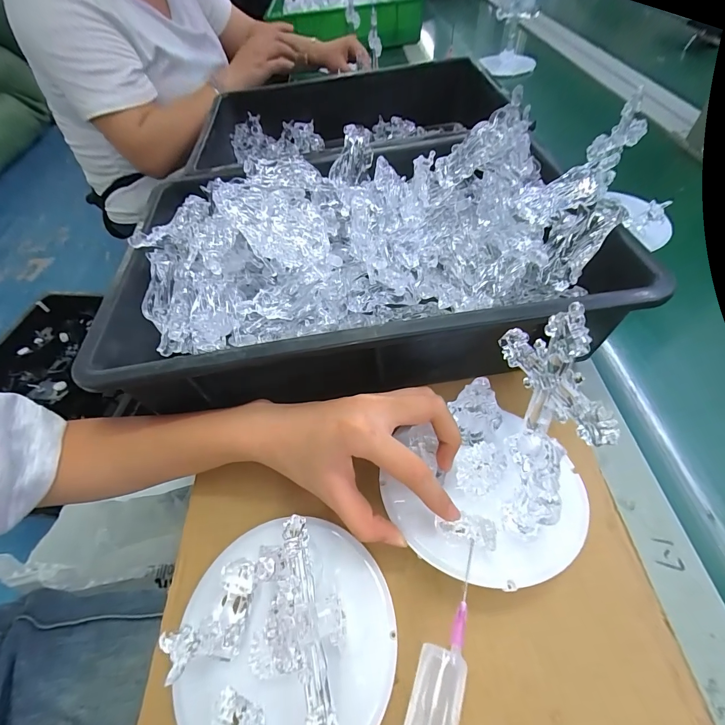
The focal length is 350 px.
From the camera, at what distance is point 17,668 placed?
28.6 cm

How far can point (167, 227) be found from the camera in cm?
31.9

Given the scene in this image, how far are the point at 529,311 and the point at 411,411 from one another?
0.339 ft

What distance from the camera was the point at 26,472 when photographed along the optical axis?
0.245 m

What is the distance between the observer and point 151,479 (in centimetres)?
25.9

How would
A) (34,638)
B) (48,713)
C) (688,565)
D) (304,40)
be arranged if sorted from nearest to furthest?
1. (688,565)
2. (48,713)
3. (34,638)
4. (304,40)

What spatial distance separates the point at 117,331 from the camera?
286mm

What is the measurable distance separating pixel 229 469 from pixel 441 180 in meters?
0.334

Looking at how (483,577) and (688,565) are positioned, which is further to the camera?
(688,565)

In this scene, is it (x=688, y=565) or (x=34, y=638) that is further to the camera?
(x=34, y=638)

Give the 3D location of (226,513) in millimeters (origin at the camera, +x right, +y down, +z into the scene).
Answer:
(-102, 113, 264)

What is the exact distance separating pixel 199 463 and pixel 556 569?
0.753ft

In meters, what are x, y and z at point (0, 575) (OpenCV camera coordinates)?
(-0.400, 0.236, 0.389)

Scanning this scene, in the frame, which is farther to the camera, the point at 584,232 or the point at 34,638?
the point at 34,638

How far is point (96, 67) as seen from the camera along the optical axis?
1.769ft

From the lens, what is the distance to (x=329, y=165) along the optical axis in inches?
14.39

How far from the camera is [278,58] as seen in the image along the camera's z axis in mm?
566

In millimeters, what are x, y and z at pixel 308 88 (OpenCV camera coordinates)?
(-81, -414, 531)

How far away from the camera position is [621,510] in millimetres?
247

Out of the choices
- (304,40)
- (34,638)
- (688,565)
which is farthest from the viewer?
(304,40)

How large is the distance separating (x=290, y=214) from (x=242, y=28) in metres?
0.905

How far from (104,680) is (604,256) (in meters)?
0.521

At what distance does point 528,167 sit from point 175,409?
1.237ft
